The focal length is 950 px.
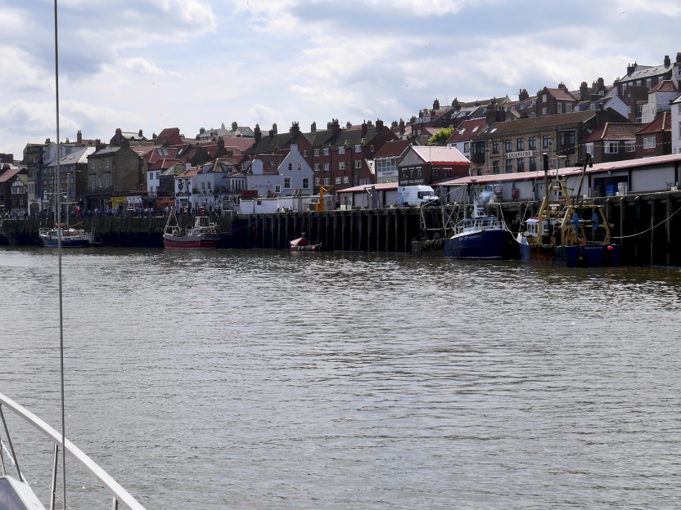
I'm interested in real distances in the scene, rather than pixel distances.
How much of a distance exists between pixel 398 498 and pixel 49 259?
7038 centimetres

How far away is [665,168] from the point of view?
61729 mm

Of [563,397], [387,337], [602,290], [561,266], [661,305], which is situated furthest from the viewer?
[561,266]

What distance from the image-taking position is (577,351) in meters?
21.1

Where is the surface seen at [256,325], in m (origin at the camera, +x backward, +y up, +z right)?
(-26.53, -1.98, -2.36)

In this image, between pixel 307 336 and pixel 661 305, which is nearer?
pixel 307 336

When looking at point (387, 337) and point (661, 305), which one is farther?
point (661, 305)

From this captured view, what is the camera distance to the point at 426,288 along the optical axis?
1528 inches

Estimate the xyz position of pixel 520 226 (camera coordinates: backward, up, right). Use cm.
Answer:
(-6131, 181, 1145)

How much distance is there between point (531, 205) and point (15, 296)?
3678cm

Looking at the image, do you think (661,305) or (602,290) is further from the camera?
(602,290)

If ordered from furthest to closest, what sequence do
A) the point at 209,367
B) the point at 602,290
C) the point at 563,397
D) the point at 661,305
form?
the point at 602,290 > the point at 661,305 > the point at 209,367 > the point at 563,397

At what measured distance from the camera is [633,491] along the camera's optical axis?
35.6 ft

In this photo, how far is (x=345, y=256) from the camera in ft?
231

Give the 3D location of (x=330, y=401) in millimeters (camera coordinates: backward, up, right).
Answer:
(-15624, -2406, -175)

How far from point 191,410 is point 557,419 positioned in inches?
222

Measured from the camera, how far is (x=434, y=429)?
1361 cm

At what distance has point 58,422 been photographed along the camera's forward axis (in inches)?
559

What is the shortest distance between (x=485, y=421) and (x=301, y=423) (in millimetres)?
2706

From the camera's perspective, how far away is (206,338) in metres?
23.9

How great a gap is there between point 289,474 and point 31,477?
307 centimetres

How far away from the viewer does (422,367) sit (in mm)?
19005

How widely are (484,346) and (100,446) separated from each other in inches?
442
